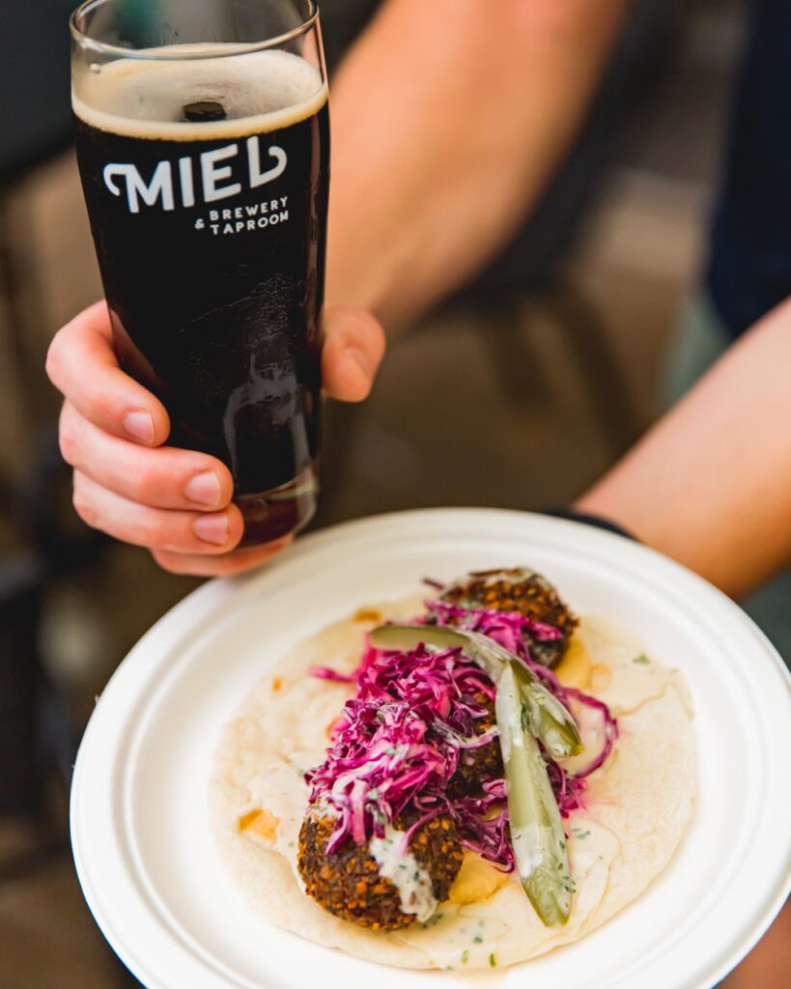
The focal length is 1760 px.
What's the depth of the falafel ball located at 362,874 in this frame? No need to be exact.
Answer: 53 centimeters
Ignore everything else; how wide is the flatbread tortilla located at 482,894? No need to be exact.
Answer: 16 centimeters
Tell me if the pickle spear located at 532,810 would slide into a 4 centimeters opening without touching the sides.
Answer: Yes
